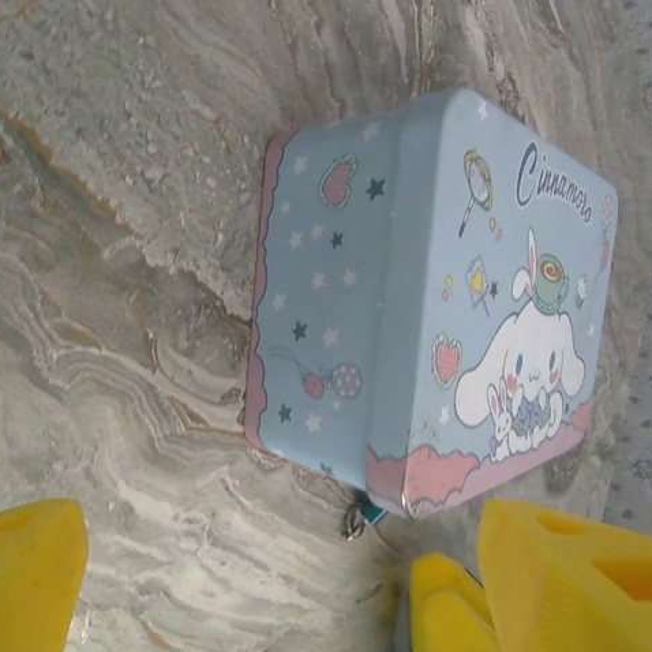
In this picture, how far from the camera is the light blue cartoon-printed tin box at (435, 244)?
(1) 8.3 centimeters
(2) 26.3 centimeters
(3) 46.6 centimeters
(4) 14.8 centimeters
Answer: (4) 14.8 centimeters
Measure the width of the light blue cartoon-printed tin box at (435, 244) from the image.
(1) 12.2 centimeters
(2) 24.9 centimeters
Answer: (1) 12.2 centimeters
